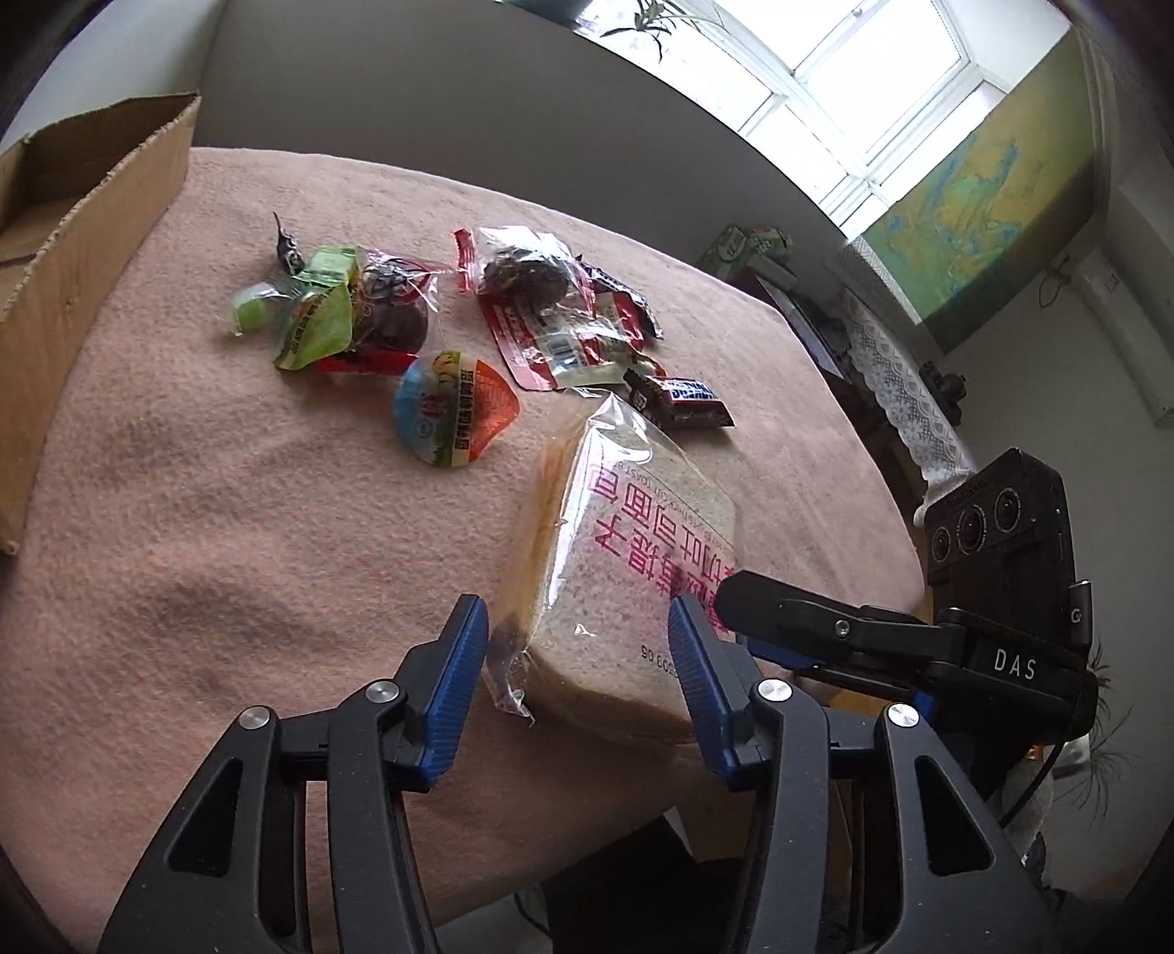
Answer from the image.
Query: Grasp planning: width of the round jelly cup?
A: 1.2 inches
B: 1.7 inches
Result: B
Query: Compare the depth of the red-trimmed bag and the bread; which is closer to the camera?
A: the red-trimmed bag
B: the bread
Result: B
